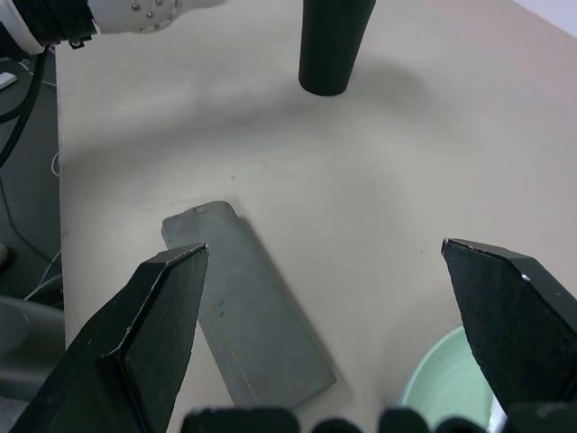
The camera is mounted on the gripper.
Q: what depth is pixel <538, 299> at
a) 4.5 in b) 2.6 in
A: b
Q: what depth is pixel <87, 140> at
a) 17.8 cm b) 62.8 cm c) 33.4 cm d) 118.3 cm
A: c
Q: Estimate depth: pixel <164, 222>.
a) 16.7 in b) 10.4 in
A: b
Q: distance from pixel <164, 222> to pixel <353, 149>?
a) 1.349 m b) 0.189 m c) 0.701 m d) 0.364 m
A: b
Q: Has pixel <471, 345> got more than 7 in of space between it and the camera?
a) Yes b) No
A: b
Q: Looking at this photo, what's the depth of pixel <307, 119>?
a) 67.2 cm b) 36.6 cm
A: b
